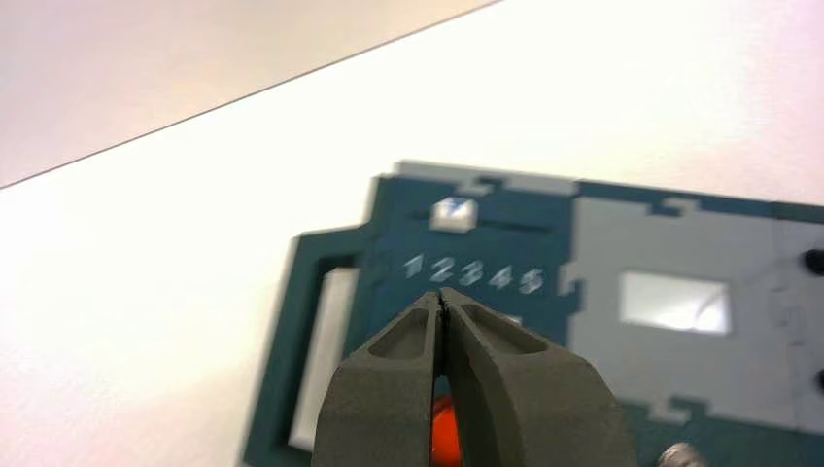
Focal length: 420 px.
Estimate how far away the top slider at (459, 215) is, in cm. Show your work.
Real size ≈ 2.5 cm
Endpoints: (430, 215), (477, 215)
Size in pixels = 477 − 430 = 47 px
Depth = focal length × real size / size in pixels = 420 × 2.5 / 47 = 22.3 cm
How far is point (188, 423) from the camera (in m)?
0.29
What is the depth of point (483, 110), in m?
0.35
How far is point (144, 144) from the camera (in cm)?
37.4
